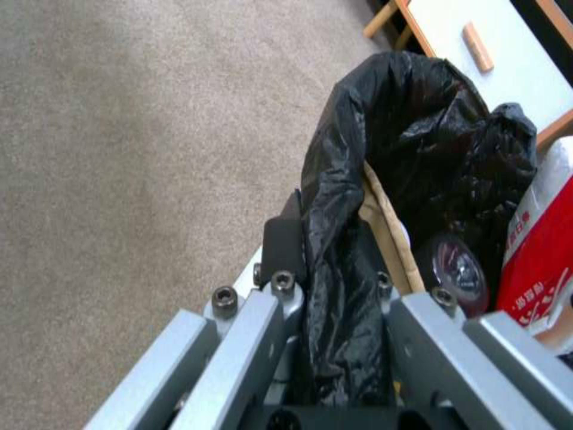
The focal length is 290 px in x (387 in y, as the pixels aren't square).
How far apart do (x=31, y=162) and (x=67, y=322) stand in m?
0.165

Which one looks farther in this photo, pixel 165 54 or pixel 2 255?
pixel 165 54

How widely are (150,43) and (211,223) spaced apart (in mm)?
294

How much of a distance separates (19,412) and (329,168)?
367 mm

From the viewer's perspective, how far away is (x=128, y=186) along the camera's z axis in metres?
0.419

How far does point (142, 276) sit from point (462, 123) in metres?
0.378

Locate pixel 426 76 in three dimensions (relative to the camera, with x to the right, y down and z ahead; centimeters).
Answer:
(7.5, -5.7, 15.7)

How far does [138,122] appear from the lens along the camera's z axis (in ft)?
1.522

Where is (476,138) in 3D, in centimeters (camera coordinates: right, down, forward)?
(11.3, -3.5, 17.3)

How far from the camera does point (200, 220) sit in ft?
1.498

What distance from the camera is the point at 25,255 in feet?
1.078

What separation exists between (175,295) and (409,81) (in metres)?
0.353

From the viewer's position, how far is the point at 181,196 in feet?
1.493

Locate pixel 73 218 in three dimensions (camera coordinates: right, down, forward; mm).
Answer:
(-272, 2, 366)

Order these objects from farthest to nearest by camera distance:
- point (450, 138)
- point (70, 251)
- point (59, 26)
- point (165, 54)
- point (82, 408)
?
1. point (165, 54)
2. point (59, 26)
3. point (70, 251)
4. point (82, 408)
5. point (450, 138)

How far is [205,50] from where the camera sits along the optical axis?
607mm

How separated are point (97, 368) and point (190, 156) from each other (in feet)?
0.878

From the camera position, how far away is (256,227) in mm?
507

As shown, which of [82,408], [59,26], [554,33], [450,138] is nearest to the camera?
[450,138]

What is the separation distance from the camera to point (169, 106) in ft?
1.665

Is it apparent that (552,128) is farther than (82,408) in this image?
Yes

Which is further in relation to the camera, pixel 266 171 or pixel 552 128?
pixel 552 128

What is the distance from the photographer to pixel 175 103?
20.34 inches
